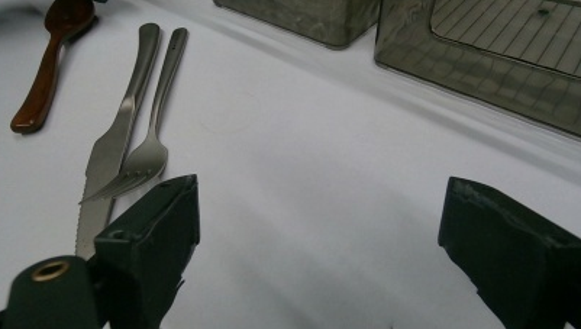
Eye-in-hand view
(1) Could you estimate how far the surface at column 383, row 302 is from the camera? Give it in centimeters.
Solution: Around 11.9 cm.
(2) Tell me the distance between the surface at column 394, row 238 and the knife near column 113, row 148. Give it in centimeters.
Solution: My estimate is 15.8 cm.
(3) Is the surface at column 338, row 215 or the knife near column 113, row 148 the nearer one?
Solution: Pretty sure it's the surface at column 338, row 215.
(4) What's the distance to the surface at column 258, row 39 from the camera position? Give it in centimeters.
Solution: Close to 24.8 cm.
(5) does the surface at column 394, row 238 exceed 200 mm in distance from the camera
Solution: no
